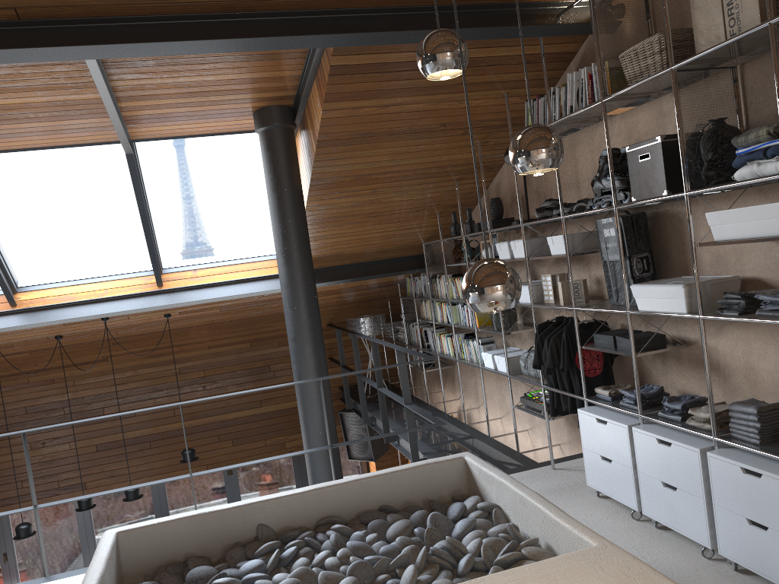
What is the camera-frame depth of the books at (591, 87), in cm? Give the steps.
Opposite edges: (588, 66), (593, 103)
Real span across the view ≈ 22.1 cm
Span in pixels = √((593 − 588)² + (103 − 66)²) = 37 px
Focal length ≈ 670 px
Depth = focal length × real span / span in pixels = 670 × 22.1 / 37 = 400.2 cm
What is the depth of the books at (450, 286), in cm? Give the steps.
Opposite edges: (451, 277), (449, 298)
Real span across the view ≈ 21.6 cm
Span in pixels = √((451 − 449)² + (298 − 277)²) = 21 px
Depth = focal length × real span / span in pixels = 670 × 21.6 / 21 = 689.1 cm
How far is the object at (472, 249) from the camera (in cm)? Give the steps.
Opposite edges: (467, 238), (472, 262)
Real span across the view ≈ 21.9 cm
Span in pixels = √((472 − 467)² + (262 − 238)²) = 25 px
Depth = focal length × real span / span in pixels = 670 × 21.9 / 25 = 586.9 cm
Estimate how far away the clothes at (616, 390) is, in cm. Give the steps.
Opposite edges: (594, 391), (632, 387)
Real span across the view ≈ 23.6 cm
Span in pixels = √((632 − 594)² + (391 − 387)²) = 38 px
Depth = focal length × real span / span in pixels = 670 × 23.6 / 38 = 416.1 cm
